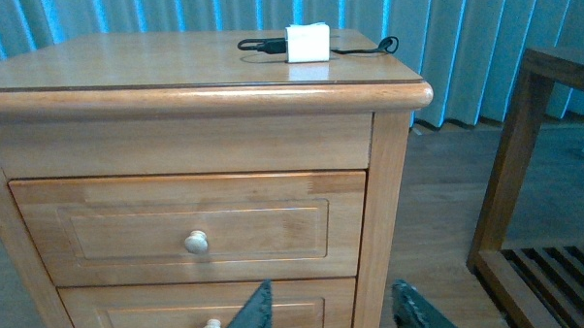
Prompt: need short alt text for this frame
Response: Gripper fingertips in front of a wooden cabinet with drawers.

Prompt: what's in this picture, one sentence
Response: A wooden cabinet with drawers in front of a blue pleated backdrop, with a white block and black cable on top and dark gripper tips at the bottom of the frame.

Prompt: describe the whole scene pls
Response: A light wooden cabinet with round pale knobs on its drawers stands on a wood-look floor, with a small white block and a black cable on its top. Blue curtain-like panels hang behind it, and part of a dark wooden frame with slats shows on the right. Two dark gripper fingertips poke in at the bottom edge.

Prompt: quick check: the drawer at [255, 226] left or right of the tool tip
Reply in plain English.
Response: Hmm, left.

